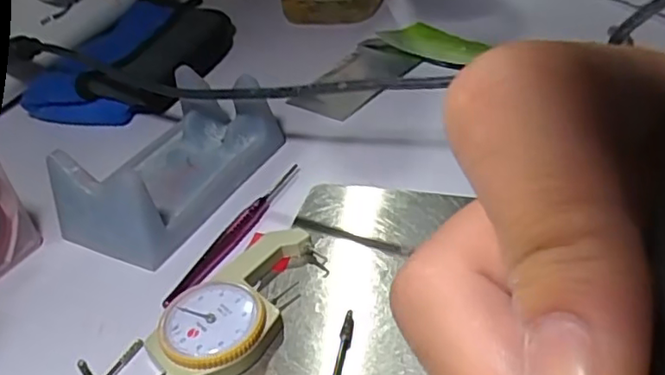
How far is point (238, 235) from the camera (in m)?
0.269
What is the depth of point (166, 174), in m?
0.279
